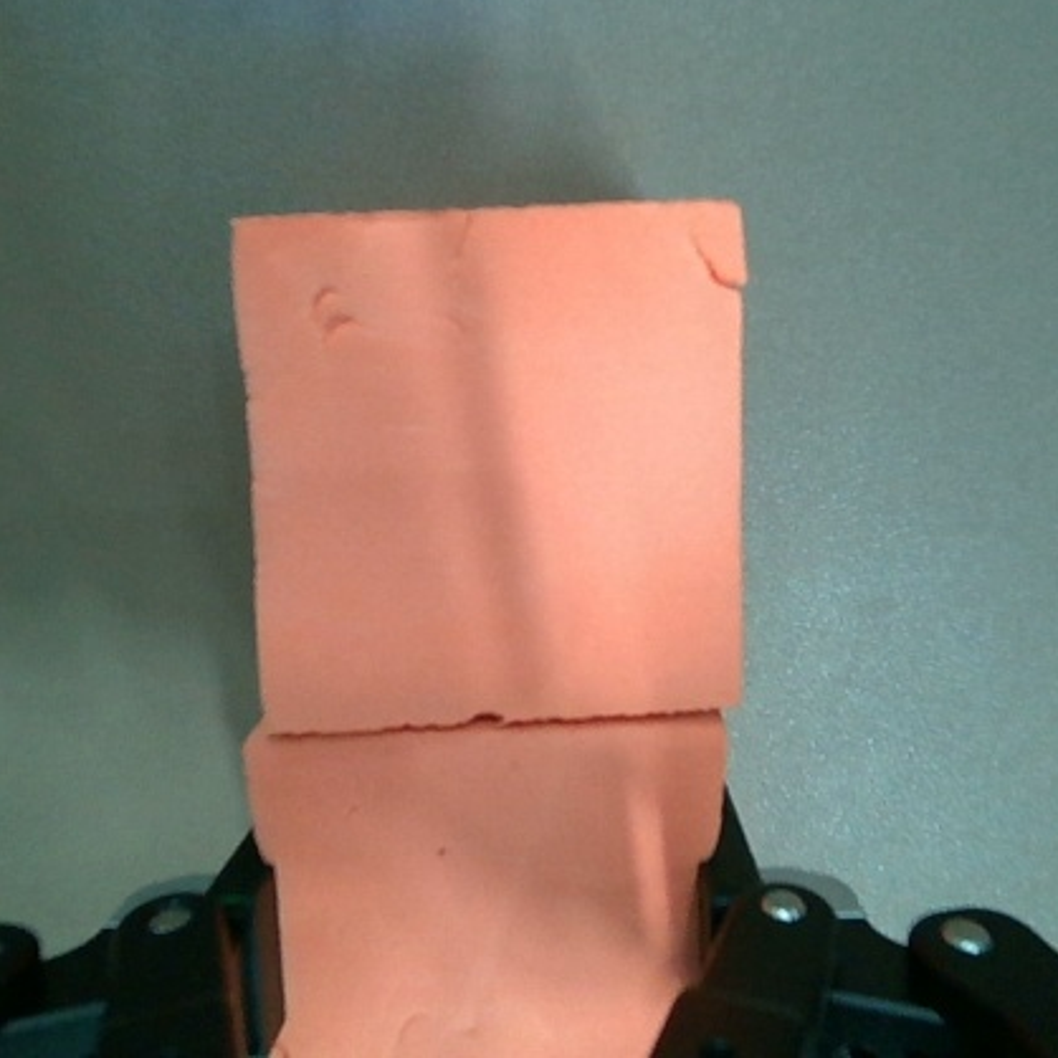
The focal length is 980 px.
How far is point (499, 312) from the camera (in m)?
0.113
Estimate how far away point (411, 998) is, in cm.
12.2
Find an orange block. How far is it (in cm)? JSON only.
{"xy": [494, 393], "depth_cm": 11.4}
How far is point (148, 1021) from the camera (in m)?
0.089
